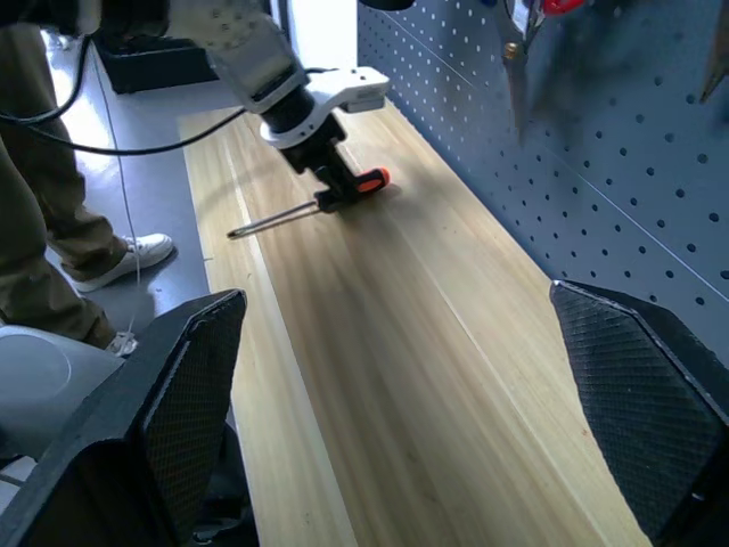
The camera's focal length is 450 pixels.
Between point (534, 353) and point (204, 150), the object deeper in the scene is point (204, 150).
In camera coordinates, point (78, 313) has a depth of 105 cm.
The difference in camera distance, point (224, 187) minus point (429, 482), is 23 cm.
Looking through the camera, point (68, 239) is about 116 cm away.
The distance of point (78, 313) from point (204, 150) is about 71 cm.
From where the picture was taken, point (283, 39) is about 35 cm away.
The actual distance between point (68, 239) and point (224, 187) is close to 88 cm.
